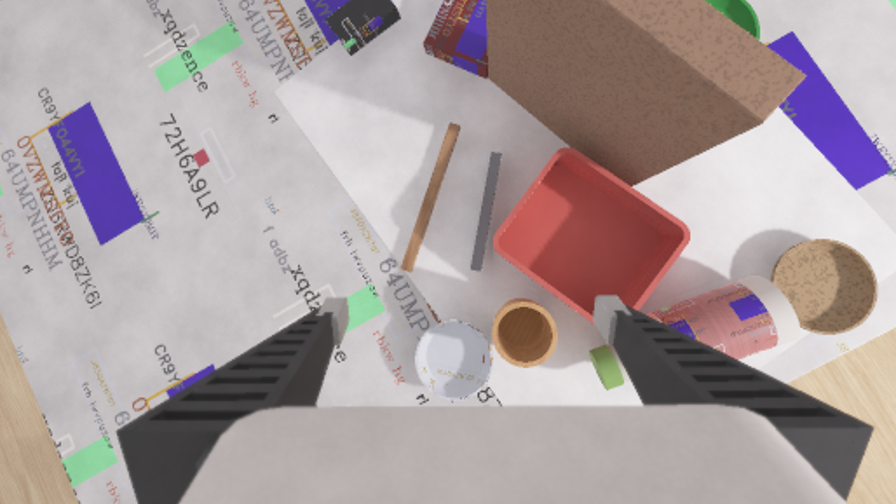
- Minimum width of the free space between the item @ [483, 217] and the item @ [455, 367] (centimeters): 4.2
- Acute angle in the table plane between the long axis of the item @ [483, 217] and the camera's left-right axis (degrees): 80
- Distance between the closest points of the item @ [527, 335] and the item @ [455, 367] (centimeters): 0.7
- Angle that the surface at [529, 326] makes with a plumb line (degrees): 90
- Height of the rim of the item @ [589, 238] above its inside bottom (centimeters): 4.3
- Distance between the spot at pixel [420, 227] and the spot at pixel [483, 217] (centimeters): 5.4
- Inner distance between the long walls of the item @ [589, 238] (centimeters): 8.7
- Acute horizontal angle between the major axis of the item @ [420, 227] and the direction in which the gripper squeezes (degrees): 71
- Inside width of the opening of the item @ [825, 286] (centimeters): 6.6
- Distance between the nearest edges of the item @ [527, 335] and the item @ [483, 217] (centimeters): 3.2
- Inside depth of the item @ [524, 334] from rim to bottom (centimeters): 4.5
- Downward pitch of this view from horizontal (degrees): 84
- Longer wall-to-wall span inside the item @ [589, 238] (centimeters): 10.4
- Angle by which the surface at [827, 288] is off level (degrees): 0
